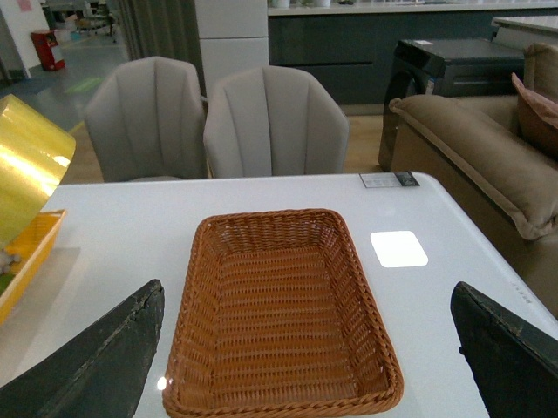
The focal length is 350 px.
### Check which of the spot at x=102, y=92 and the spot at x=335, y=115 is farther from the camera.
spot at x=102, y=92

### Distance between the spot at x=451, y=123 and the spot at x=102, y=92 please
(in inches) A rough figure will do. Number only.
51

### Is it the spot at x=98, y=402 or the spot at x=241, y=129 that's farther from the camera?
spot at x=241, y=129

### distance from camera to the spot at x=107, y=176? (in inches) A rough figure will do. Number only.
55

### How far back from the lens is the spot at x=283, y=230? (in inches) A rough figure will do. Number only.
24

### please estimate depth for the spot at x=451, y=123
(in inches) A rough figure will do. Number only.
50

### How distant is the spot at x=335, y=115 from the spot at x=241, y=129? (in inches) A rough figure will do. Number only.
12

